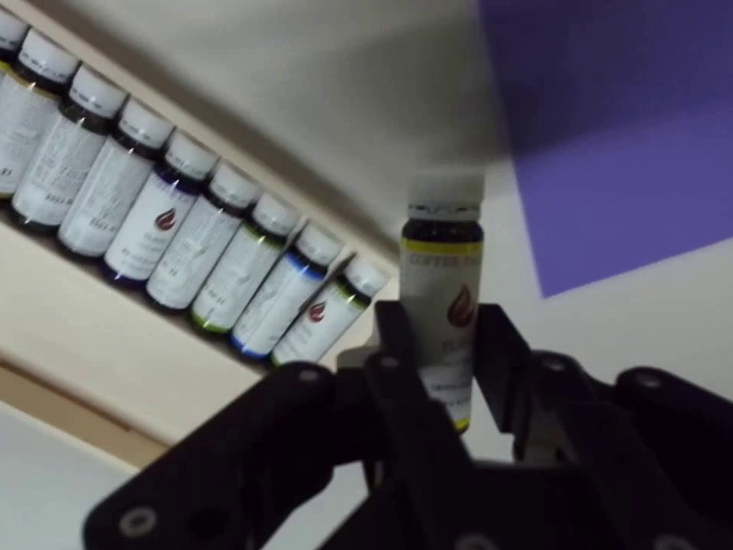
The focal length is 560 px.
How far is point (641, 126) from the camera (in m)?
0.280
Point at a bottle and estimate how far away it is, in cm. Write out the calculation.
Pixel: (440, 282)
Endpoints: (399, 296), (478, 301)
Apparent size = √((478 − 399)² + (301 − 296)²) = 79 px
Real size ≈ 2.3 cm
Distance = focal length × real size ÷ apparent size = 560 × 2.3 ÷ 79 = 16.3 cm
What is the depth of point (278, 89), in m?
0.267
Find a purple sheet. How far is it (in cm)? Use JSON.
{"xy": [650, 153], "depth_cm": 28.5}
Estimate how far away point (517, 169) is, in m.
0.286
